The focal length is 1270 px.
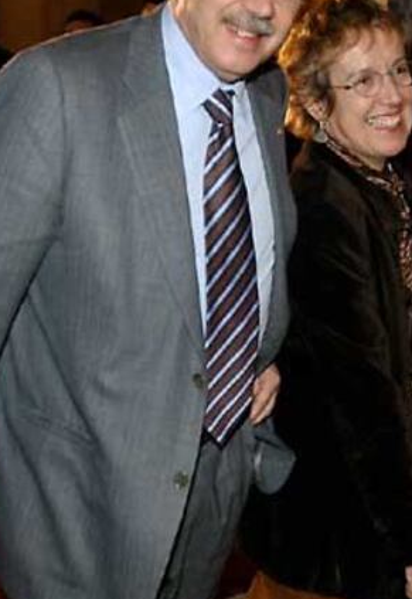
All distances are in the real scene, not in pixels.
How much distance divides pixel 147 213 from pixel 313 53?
2.58ft

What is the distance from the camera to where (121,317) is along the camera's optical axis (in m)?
2.16

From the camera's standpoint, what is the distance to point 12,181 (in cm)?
207

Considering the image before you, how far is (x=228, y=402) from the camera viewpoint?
2384 mm

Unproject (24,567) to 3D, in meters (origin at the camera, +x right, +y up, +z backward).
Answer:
(-0.33, -0.49, -2.35)

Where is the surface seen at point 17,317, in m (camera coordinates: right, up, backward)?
(-0.35, -0.03, -2.33)

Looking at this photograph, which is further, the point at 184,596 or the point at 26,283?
the point at 184,596

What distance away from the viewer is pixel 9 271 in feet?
6.95

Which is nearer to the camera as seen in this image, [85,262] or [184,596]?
[85,262]

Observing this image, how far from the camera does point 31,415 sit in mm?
2303

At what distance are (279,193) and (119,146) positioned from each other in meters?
0.48

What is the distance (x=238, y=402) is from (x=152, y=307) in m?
0.34

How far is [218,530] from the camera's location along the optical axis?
2.51 m

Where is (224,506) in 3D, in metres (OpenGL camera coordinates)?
(0.04, -0.41, -2.50)

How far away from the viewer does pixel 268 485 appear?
108 inches

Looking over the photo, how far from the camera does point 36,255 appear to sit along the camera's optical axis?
2134 mm

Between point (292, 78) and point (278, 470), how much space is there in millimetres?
859

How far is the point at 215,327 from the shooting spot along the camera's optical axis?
232 cm

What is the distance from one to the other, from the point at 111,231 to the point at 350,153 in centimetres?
81

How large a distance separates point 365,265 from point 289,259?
16cm
